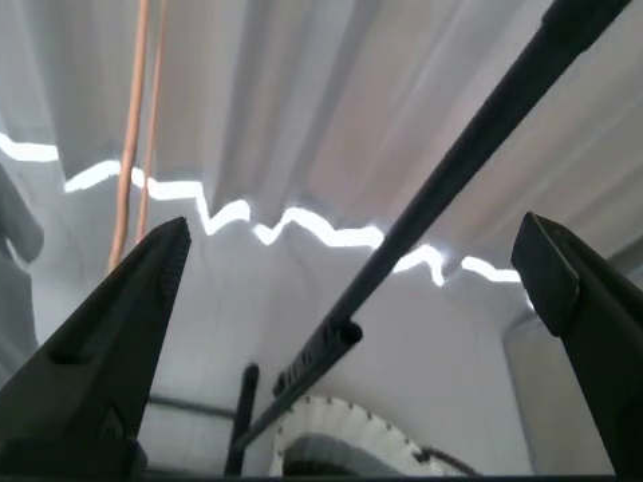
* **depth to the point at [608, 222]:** 123.3 centimeters
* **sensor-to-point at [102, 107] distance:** 111.3 centimeters
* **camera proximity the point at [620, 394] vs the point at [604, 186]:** the point at [620, 394]
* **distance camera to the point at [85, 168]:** 124.2 centimeters
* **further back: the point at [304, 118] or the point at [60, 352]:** the point at [304, 118]
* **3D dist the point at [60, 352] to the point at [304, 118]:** 98.9 centimeters
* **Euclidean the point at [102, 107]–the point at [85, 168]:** 21.9 centimeters
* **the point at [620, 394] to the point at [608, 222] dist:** 135.6 centimeters
